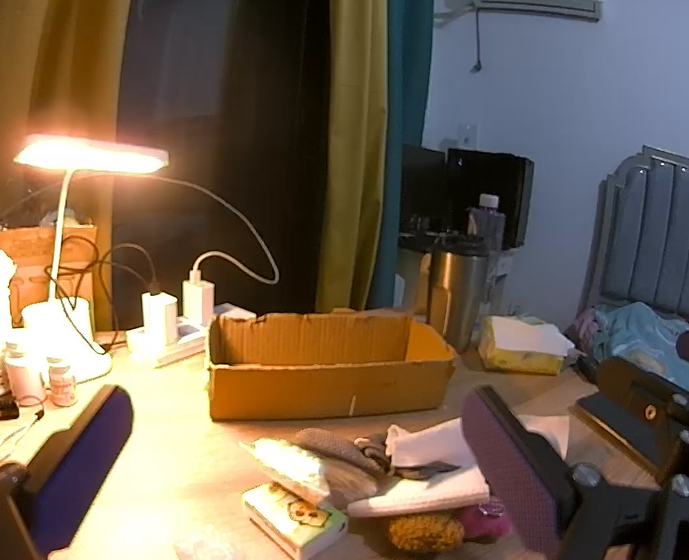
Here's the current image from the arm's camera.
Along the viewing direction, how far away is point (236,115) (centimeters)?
105.0 centimeters
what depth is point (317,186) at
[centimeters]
114.6 centimeters
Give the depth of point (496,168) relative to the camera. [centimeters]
181.4 centimeters
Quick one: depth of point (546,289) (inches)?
80.7 inches
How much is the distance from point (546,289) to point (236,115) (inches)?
72.6 inches
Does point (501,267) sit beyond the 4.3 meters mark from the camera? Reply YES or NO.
NO
